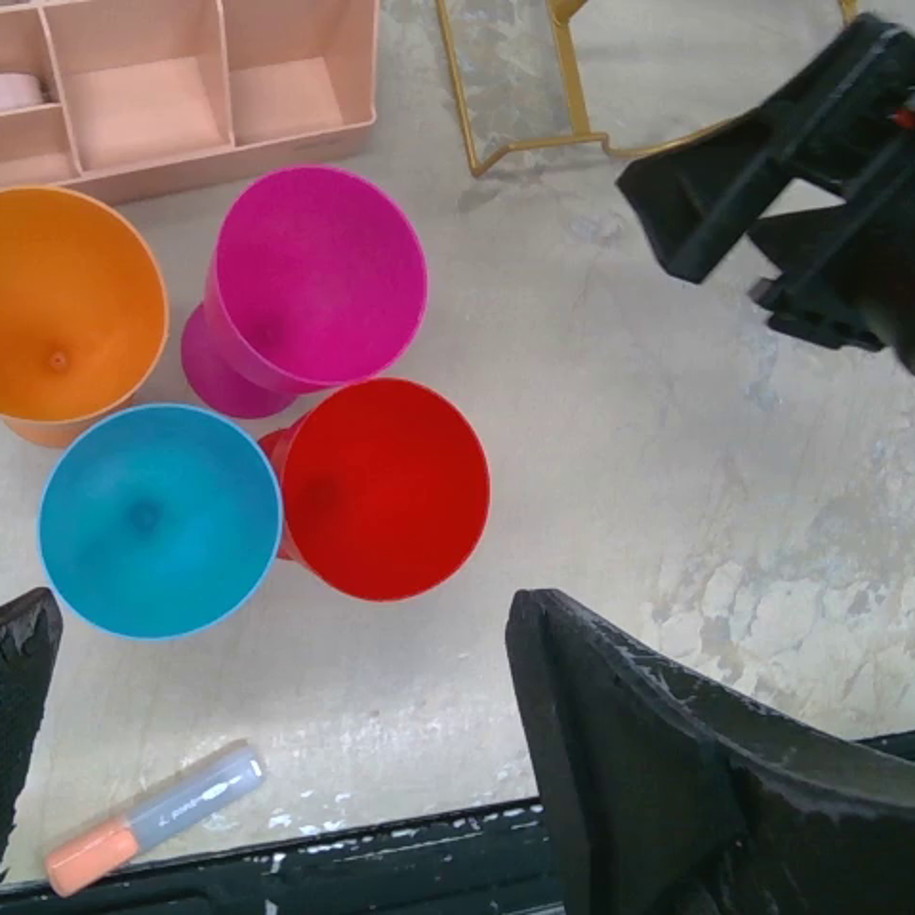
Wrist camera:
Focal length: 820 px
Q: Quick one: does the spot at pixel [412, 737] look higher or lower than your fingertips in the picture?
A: Lower.
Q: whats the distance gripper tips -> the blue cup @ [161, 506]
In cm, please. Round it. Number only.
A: 25
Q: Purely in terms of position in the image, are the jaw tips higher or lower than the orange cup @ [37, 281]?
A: Lower.
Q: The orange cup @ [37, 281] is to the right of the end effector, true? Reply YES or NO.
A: NO.
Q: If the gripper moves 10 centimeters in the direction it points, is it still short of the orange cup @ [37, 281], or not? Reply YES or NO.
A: YES.
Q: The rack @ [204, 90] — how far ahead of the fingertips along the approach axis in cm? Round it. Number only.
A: 36
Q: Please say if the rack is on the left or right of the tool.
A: left
